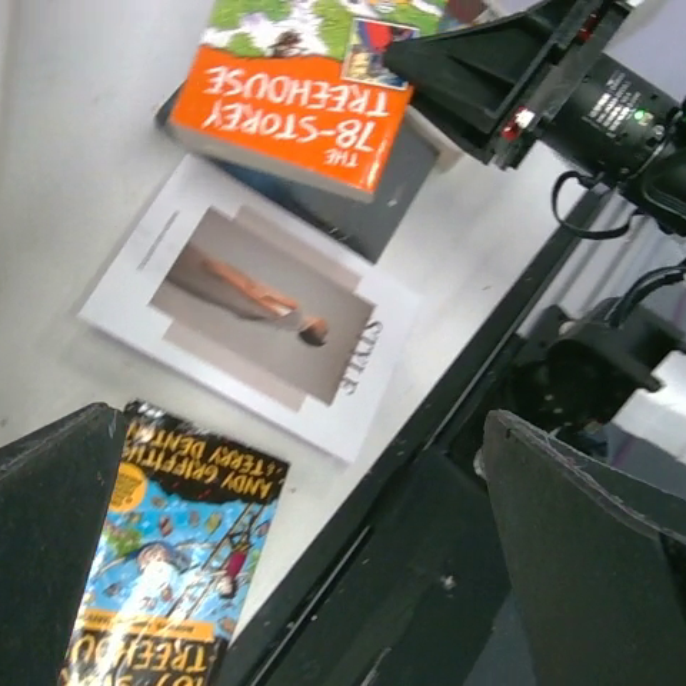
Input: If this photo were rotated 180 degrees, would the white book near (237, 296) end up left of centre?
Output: no
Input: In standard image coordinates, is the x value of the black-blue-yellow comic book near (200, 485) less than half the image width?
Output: yes
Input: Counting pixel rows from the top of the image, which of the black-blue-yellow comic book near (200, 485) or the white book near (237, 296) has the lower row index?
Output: the white book
